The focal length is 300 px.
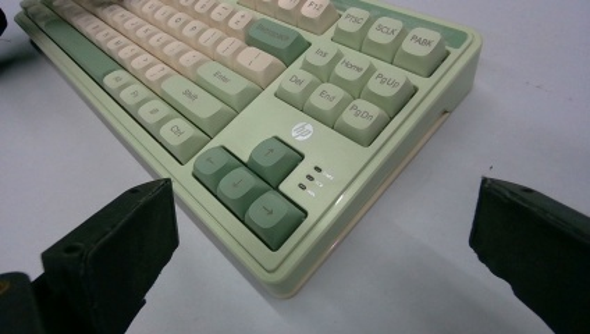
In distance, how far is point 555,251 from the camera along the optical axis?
0.063 metres

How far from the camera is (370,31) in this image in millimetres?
148

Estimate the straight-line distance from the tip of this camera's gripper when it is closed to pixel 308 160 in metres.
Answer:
0.020

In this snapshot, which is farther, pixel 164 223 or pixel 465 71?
pixel 465 71

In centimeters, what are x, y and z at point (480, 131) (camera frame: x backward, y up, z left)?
(-14.9, 1.7, -9.2)

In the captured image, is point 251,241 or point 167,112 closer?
point 251,241

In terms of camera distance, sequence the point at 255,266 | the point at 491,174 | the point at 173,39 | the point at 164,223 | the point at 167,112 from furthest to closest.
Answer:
the point at 173,39 > the point at 167,112 > the point at 491,174 > the point at 255,266 > the point at 164,223

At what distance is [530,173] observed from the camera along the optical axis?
5.24 inches

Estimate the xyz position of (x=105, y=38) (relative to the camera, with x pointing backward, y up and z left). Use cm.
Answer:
(-21.2, 9.1, 13.4)

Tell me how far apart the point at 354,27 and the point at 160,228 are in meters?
0.131

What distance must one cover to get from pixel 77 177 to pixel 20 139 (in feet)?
0.244

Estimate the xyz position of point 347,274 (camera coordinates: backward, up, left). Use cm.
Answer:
(-12.4, -4.5, -2.2)

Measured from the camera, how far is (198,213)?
130mm

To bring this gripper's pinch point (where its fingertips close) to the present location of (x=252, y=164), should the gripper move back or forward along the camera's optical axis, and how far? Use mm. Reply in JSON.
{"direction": "forward", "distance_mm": 22}

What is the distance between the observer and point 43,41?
0.786 feet

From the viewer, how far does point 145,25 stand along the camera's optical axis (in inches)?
8.27

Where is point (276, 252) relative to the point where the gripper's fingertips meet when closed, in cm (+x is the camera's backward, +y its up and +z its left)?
(0.0, -2.5, 1.6)

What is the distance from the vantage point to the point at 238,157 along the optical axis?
14.0 centimetres

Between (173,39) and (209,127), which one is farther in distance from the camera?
(173,39)

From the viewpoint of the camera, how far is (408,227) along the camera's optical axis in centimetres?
13.0

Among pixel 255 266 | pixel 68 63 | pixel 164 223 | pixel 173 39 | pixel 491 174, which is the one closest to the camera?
pixel 164 223

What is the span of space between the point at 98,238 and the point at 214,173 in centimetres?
7.1

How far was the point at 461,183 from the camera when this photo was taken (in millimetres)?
137

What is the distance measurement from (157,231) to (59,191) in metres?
0.144

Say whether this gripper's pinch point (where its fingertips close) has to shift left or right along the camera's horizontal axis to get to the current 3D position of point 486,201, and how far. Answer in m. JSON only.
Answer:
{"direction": "right", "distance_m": 0.041}

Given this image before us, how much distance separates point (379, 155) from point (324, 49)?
63mm

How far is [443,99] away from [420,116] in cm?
2.0
